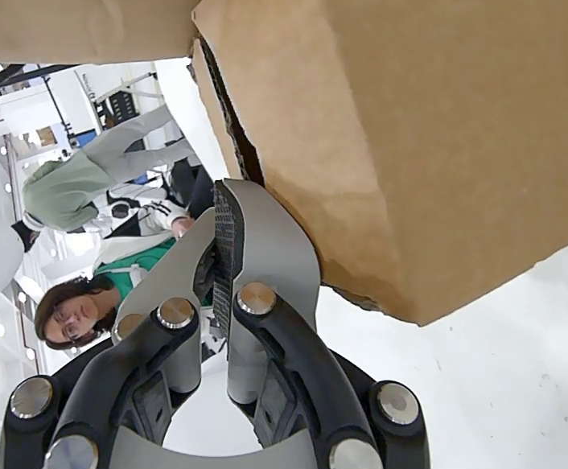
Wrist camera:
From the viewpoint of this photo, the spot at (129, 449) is 6.0cm away.
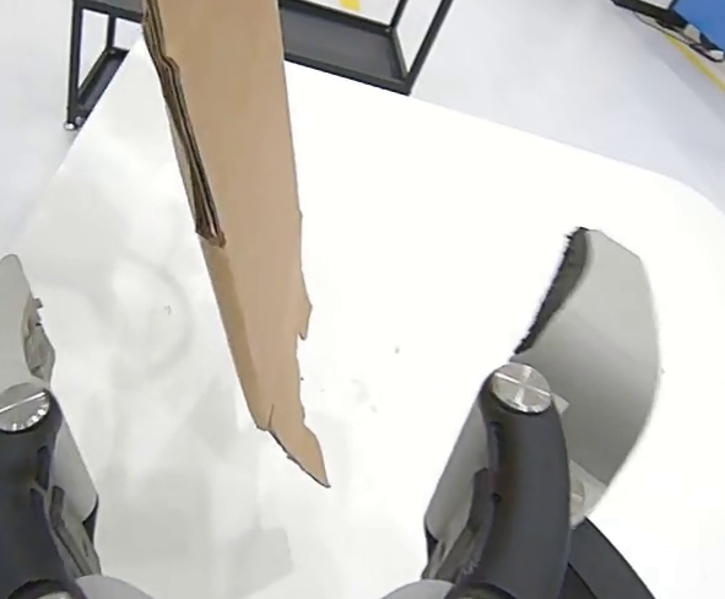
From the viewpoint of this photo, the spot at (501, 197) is 48.7cm away.
